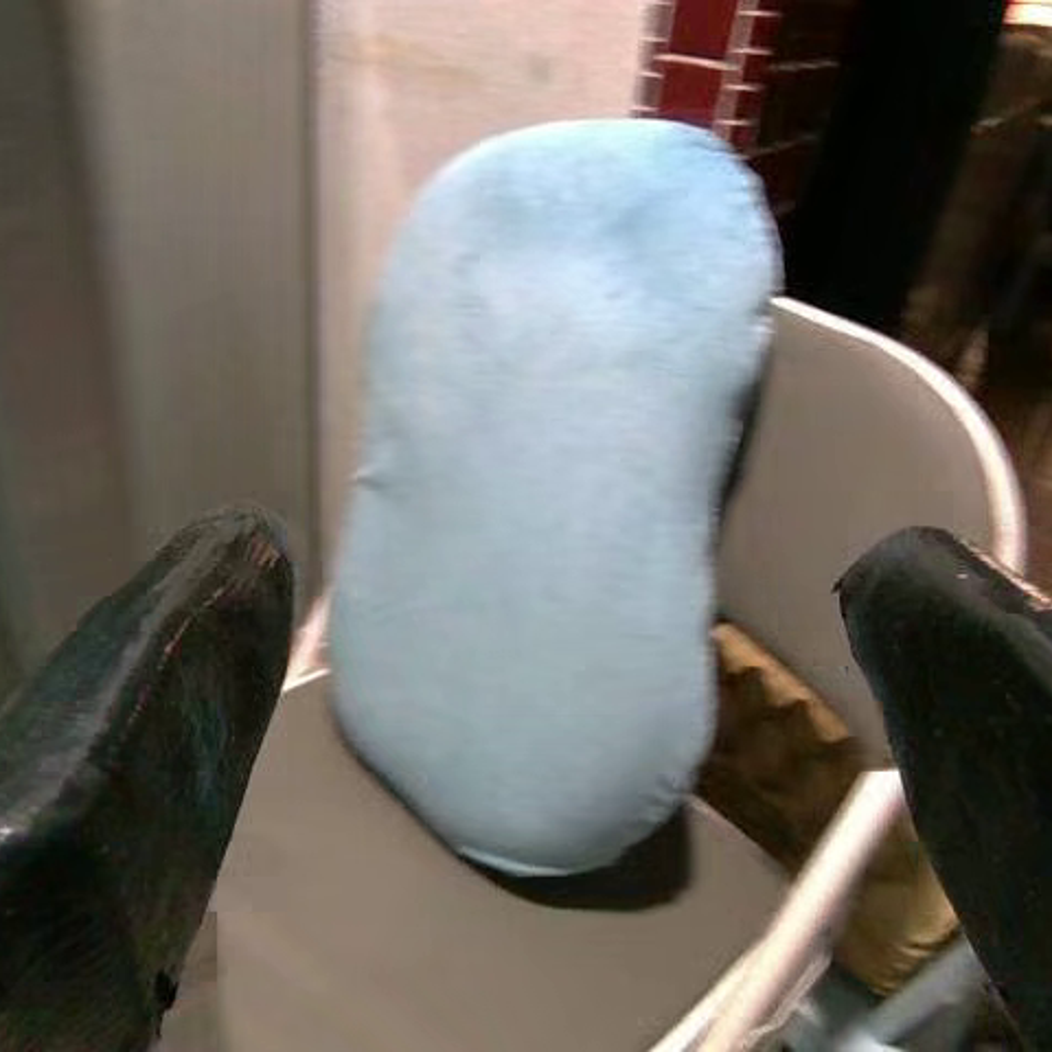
1. Next: overall length of the light blue cushion.
0.433 m.
2. Work out how far the light blue cushion is from the camera's viewpoint.
0.477 m.
